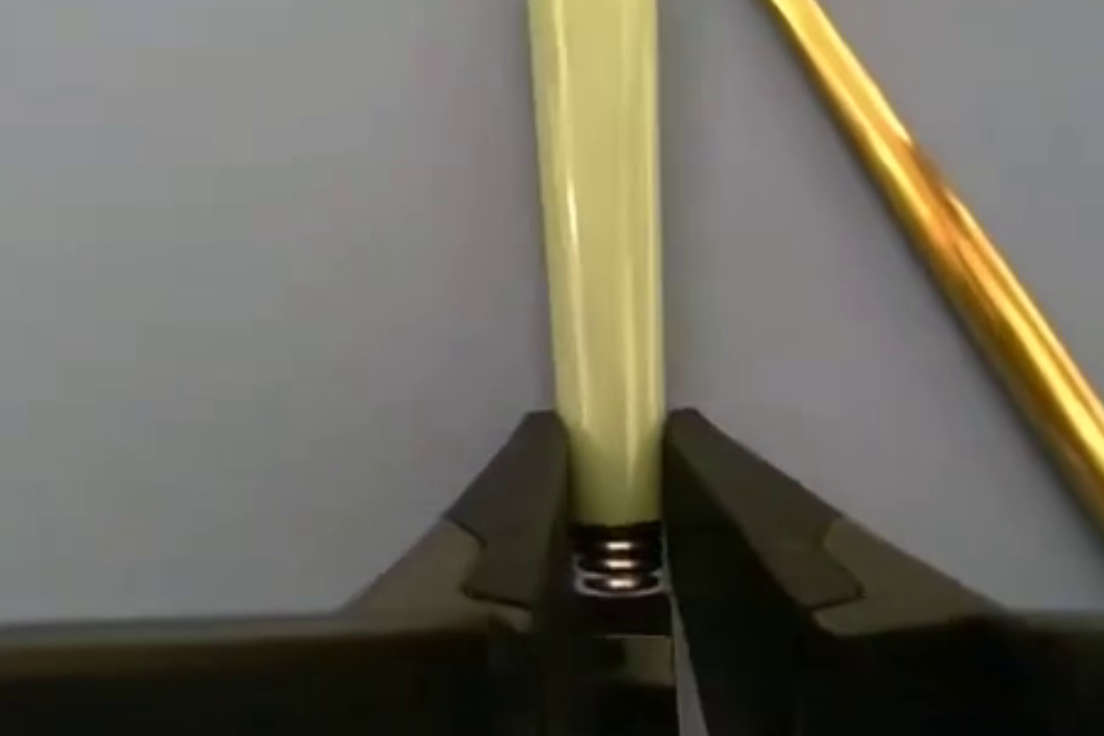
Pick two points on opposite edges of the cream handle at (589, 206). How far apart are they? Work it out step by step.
Physical span ≈ 1.4 cm
Edges: (546, 208), (656, 205)
Apparent span = √((656 - 546)² + (208 - 205)²) = 110 px
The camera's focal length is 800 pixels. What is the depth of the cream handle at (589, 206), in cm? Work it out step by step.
Distance from the camera = focal length · physical span / apparent span = 800 · 1.4 / 110 = 10.2 cm
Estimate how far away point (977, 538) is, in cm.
10.7
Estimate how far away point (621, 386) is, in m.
0.100
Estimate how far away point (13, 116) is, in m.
0.123
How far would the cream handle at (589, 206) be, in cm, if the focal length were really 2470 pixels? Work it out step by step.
Distance from the camera = focal length · physical span / apparent span = 2470 · 1.4 / 110 = 31.4 cm
